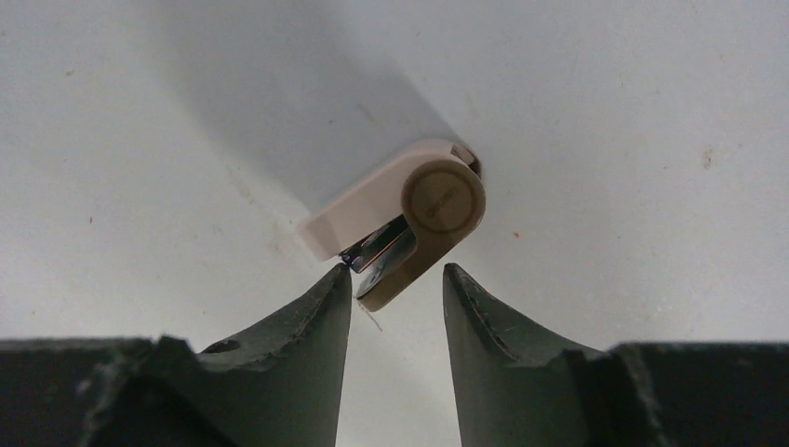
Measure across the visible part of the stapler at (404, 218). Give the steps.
True size ~ 3.6 cm
Edges: (370, 175), (438, 260)
Apparent size = sqrt((438 - 370)**2 + (260 - 175)**2) = 109 px
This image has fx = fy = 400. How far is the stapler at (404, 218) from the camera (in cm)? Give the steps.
Distance from the camera = focal length * true size / apparent size = 400 * 3.6 / 109 = 13.2 cm
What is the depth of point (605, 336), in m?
0.168
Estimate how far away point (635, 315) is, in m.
0.163
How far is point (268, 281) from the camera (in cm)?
17.5
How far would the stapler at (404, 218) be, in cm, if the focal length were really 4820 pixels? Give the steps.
Distance from the camera = focal length * true size / apparent size = 4820 * 3.6 / 109 = 159.2 cm
